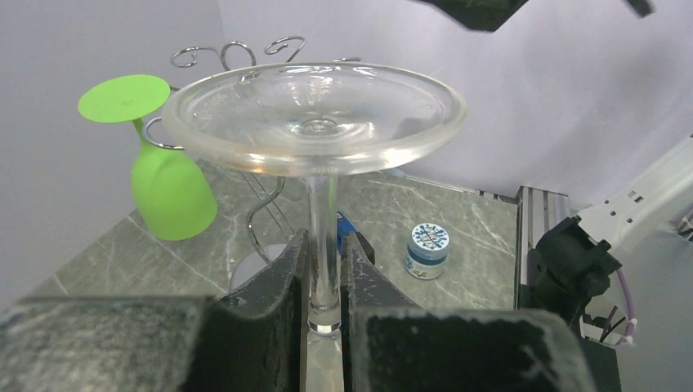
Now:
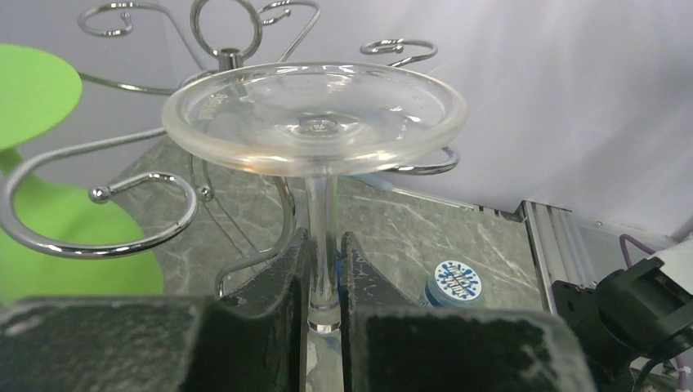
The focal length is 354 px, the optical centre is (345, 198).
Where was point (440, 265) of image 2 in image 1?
[418, 226]
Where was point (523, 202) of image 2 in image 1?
[521, 187]
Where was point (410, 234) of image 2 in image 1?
[410, 209]
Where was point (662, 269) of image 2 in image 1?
[579, 224]
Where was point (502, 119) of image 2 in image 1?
[491, 113]
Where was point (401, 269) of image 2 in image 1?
[397, 234]
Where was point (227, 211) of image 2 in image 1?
[267, 190]
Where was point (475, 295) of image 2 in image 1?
[442, 247]
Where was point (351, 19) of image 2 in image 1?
[361, 39]
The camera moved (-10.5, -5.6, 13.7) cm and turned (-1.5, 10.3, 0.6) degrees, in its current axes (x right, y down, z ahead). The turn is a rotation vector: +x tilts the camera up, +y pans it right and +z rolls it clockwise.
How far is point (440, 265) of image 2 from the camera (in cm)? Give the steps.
Same point in image 1: (418, 226)
Lens distortion: small
Without the rotation = (418, 226) rotated by (1.5, -10.3, -0.6) degrees = (354, 216)
Shift in x = 354 − 440 = -86 px
Pixels from centre = 354 − 345 = 9 px
Depth = (focal length × move right − pixels from centre × move ahead) / shift = (354 × (-10.5) − 9 × 13.7) / (-86) = (-3717 − 123.3) / (-86) = -3840.3 / (-86) = 44.7 cm
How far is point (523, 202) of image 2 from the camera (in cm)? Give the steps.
Same point in image 1: (521, 187)
Lens distortion: small
Without the rotation = (521, 187) rotated by (1.5, -10.3, -0.6) degrees = (447, 177)
Shift in x = 447 − 523 = -76 px
Pixels from centre = 447 − 345 = 102 px
Depth = (focal length × move right − pixels from centre × move ahead) / shift = (354 × (-10.5) − 102 × 13.7) / (-76) = (-3717 − 1397.4) / (-76) = -5114.4 / (-76) = 67.3 cm
